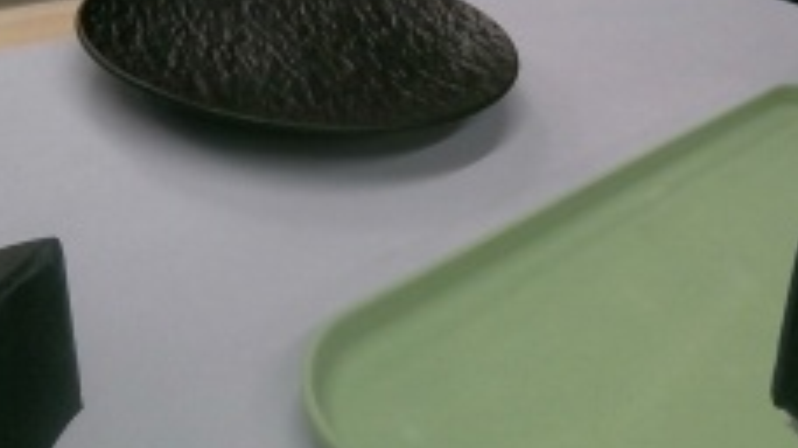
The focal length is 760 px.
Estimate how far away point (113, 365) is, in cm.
20.7
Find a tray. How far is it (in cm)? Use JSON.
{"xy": [547, 421], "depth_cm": 20.8}
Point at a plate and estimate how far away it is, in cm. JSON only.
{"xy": [292, 43], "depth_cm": 38.3}
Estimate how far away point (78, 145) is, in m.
0.30
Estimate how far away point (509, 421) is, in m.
0.20
